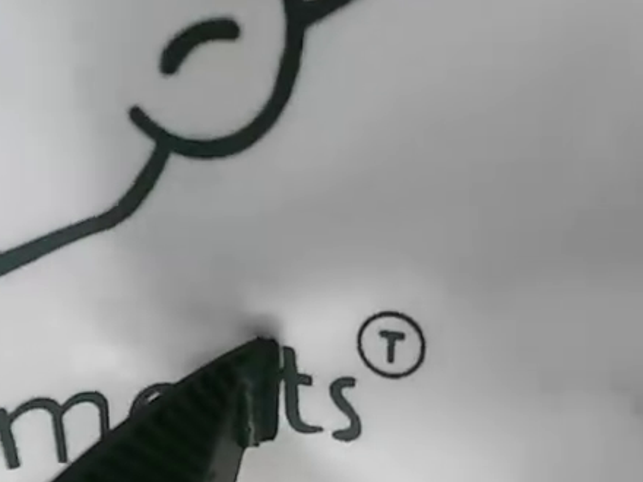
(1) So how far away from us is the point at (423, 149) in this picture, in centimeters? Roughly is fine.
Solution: 12 centimeters
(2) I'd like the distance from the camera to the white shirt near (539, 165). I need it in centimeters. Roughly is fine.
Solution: 12 centimeters
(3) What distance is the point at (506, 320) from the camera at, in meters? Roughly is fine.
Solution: 0.13 meters
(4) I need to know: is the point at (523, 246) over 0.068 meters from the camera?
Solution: Yes
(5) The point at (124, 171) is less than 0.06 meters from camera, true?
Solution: No
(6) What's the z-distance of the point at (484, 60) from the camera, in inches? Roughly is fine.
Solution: 5 inches
